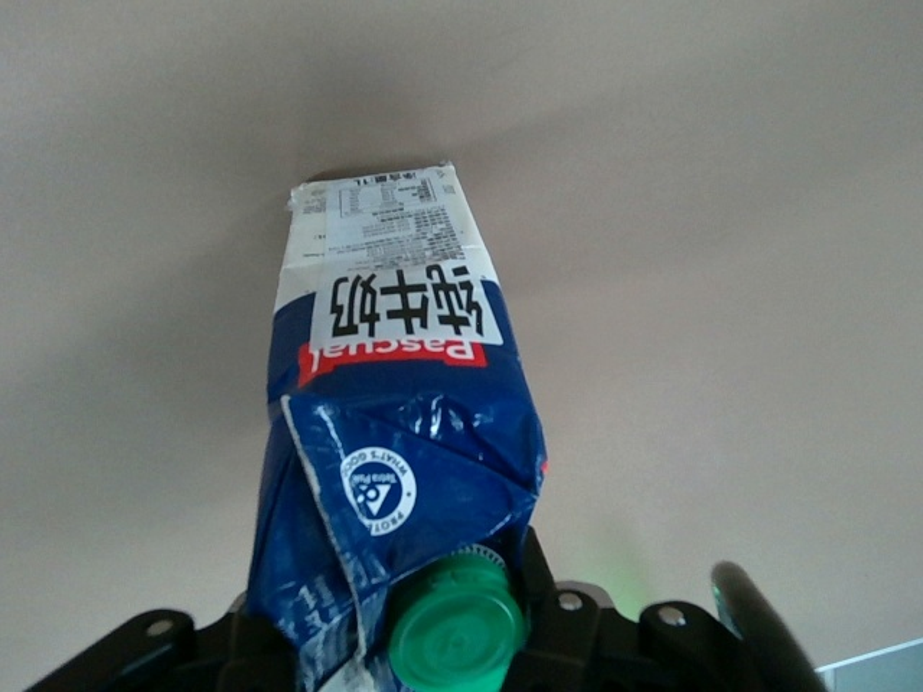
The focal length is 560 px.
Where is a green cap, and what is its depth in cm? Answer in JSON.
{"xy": [455, 627], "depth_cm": 11.2}
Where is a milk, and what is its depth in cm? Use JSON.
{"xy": [397, 462], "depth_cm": 11.1}
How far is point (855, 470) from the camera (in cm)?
42.8
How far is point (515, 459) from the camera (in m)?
0.117
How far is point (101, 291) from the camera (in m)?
0.274
